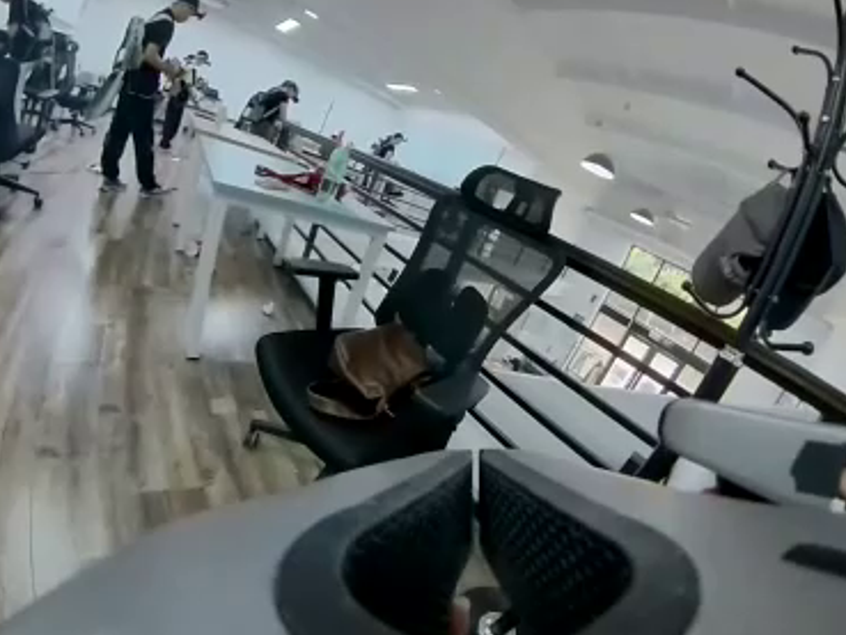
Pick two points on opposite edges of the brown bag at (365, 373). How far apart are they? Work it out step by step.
Actual span ≈ 20.9 cm
Edge pixels: (335, 340), (389, 399)
Span in pixels = √((389 − 335)² + (399 − 340)²) = 80 px
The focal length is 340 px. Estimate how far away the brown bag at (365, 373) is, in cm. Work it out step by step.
Depth = focal length × actual span ÷ span in pixels = 340 × 20.9 ÷ 80 = 88.8 cm
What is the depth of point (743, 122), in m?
3.340
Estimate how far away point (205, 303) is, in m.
1.148
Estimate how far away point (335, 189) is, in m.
1.376
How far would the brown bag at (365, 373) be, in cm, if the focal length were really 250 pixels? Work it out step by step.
Depth = focal length × actual span ÷ span in pixels = 250 × 20.9 ÷ 80 = 65.3 cm
